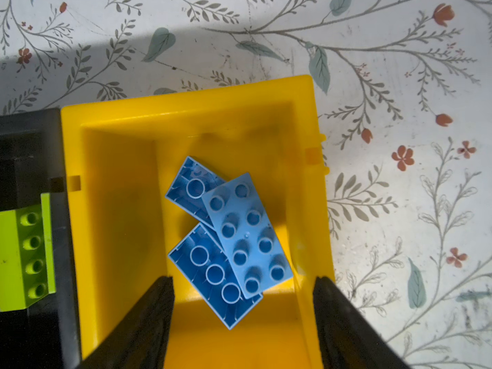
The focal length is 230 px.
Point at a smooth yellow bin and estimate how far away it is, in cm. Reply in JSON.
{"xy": [129, 176], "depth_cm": 14.4}
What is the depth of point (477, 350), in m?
0.172
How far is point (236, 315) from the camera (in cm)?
15.8
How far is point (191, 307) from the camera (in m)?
0.181
